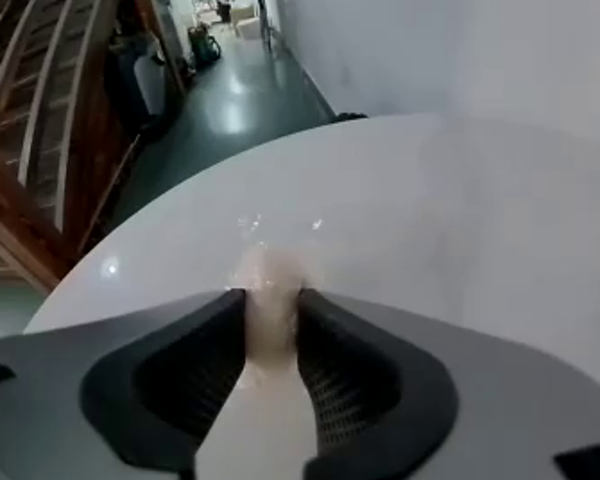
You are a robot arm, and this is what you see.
- Estimate the true distance between the spot at [359, 54] and the spot at [56, 13].
a: 94 centimeters
b: 37 centimeters
c: 151 centimeters
d: 59 centimeters
- c
- Does the spot at [294, 29] lie farther from the camera than the spot at [326, 22]?
a: Yes
b: No
- a
- Quick one: depth of the spot at [409, 54]?
a: 58 centimeters
b: 34 centimeters
c: 102 centimeters
- a
- Tell me how far it is between the spot at [172, 51] and the spot at [326, 22].
a: 167 centimeters
b: 244 centimeters
- a
- The spot at [359, 54] nearer to the lens than the spot at [240, 138]?
a: No
b: Yes
- b
- How far away from the viewer does the spot at [56, 13] sit?
a: 149 centimeters
b: 70 centimeters
- b
- I'd like the distance from the camera to the spot at [172, 51].
a: 420 centimeters
b: 191 centimeters
- b
